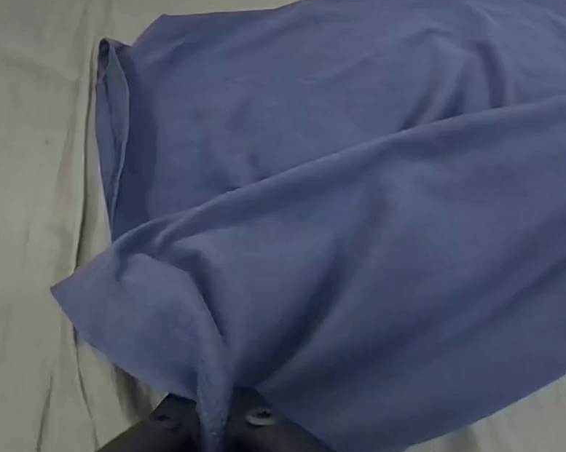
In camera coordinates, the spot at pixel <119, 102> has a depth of 9.8 inches.
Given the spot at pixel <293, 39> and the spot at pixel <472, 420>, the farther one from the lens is the spot at pixel <293, 39>.
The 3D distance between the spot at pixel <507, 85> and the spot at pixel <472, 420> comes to 8.5 inches.
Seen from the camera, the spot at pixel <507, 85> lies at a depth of 10.1 inches.
